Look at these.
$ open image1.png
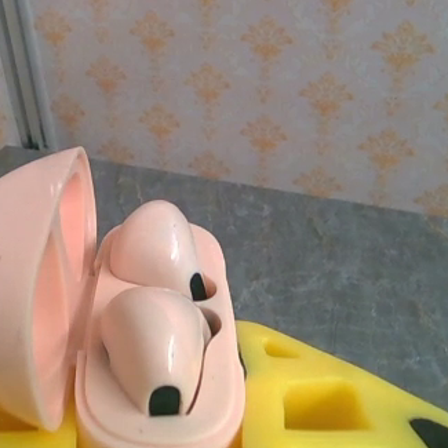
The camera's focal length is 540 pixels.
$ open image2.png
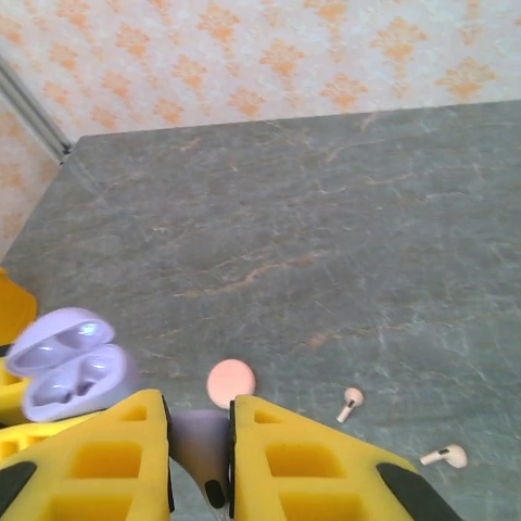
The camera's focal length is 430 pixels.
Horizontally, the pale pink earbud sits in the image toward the right.
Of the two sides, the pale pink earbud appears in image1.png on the left.
